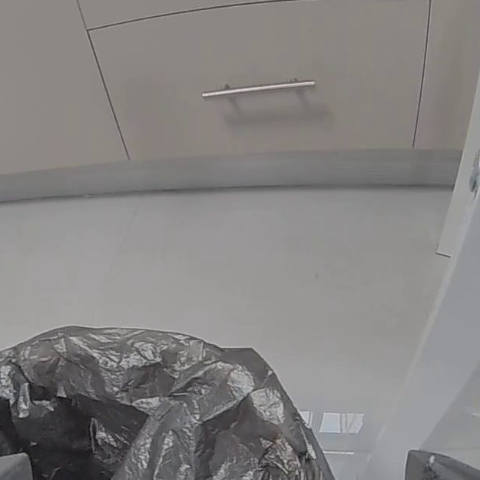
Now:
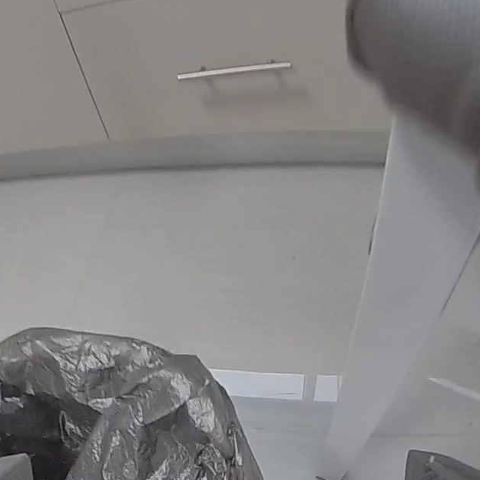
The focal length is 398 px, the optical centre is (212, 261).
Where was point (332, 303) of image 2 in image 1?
[358, 321]
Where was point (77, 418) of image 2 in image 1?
[112, 426]
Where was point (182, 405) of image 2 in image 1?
[245, 397]
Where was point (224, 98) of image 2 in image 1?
[246, 118]
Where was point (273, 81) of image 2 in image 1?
[295, 101]
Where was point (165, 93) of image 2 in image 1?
[188, 112]
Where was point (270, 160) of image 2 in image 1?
[288, 183]
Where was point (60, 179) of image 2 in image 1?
[74, 201]
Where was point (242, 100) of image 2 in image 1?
[264, 121]
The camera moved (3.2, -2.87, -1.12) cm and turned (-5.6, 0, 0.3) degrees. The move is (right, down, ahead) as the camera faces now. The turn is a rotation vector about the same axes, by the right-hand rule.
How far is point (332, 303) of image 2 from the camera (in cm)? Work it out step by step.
In image 1: (358, 321)
Lens distortion: too large to triangulate
Estimated depth ≈ 51.8 cm
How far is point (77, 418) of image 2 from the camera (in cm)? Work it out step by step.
In image 1: (112, 426)
Lens distortion: too large to triangulate
Estimated depth ≈ 25.6 cm
